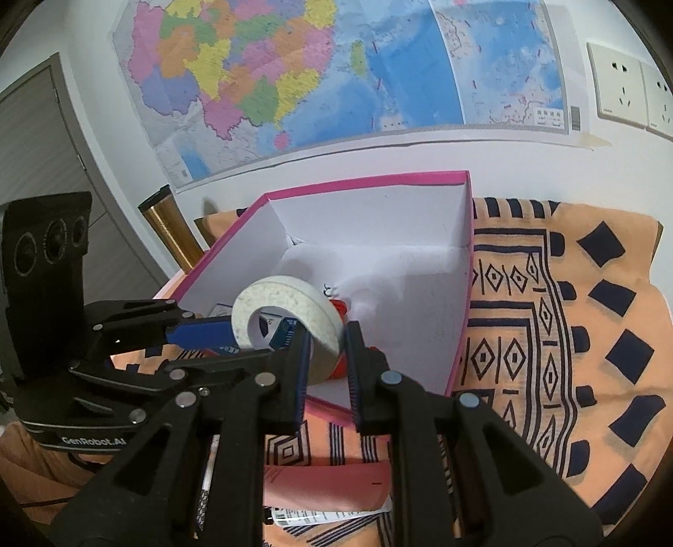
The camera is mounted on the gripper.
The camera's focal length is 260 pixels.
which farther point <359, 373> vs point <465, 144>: point <465, 144>
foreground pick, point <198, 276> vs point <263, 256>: point <198, 276>
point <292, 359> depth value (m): 0.088
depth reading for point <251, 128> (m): 0.388
